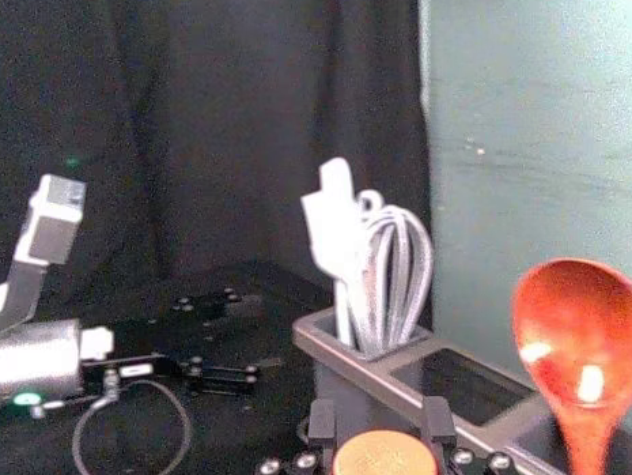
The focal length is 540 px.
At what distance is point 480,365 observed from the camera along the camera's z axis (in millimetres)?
293

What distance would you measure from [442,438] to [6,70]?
75.7 cm

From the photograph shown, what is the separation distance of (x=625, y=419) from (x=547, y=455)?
0.664 meters

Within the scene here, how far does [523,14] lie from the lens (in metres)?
0.755

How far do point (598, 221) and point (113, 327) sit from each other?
648 mm

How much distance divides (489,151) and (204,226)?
0.489m

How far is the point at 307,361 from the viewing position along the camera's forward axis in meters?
0.605

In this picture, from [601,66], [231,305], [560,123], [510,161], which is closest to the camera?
[231,305]

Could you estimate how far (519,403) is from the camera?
258mm

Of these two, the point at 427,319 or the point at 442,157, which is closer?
the point at 442,157

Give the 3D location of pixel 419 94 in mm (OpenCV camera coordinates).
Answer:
(181, -250, 922)

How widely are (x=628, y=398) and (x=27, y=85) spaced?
2.502 feet

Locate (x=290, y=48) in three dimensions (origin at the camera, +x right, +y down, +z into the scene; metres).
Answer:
(-0.041, -0.306, 0.859)

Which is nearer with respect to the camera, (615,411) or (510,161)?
(615,411)

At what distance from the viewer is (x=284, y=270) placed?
899mm

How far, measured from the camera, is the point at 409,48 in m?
0.895

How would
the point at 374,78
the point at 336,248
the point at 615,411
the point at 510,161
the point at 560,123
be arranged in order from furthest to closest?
the point at 374,78 > the point at 510,161 > the point at 560,123 > the point at 336,248 > the point at 615,411

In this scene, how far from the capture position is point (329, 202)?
323 millimetres

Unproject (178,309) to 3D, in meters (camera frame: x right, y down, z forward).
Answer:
(-0.116, 0.061, 0.461)

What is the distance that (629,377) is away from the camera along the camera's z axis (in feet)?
0.719

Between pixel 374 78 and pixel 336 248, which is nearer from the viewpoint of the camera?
pixel 336 248

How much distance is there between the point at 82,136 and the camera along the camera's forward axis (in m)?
0.765

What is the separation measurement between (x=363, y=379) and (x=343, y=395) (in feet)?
0.142
